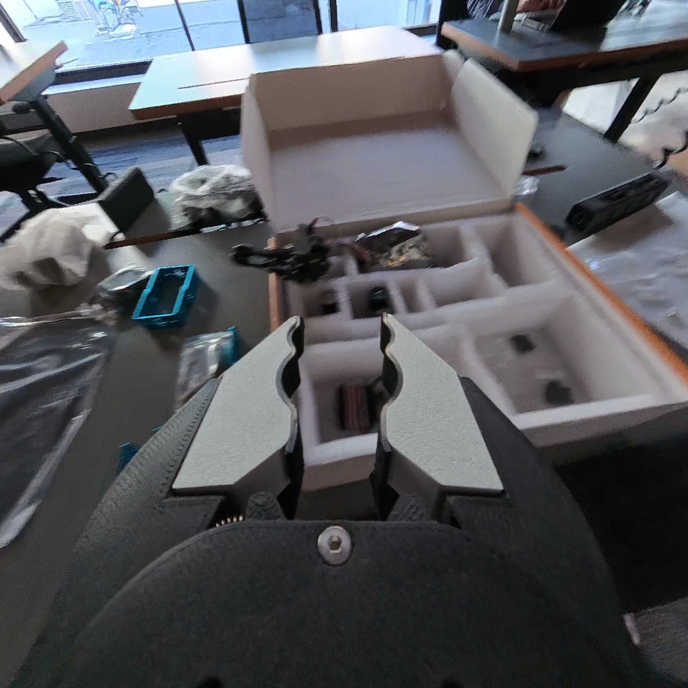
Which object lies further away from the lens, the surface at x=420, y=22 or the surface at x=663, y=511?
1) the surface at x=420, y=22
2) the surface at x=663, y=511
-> 1
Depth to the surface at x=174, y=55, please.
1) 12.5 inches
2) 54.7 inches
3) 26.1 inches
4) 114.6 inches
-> 2
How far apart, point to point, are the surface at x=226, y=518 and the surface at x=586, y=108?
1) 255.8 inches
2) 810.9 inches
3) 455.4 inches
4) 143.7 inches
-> 4
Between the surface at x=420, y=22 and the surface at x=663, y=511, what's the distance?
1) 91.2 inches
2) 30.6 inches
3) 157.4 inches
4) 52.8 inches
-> 3
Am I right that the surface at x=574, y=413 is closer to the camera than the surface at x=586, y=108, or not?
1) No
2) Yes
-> 2
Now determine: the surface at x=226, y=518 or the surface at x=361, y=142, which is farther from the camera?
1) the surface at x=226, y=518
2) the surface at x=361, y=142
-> 2
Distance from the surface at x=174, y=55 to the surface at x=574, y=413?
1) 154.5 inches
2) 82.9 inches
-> 2
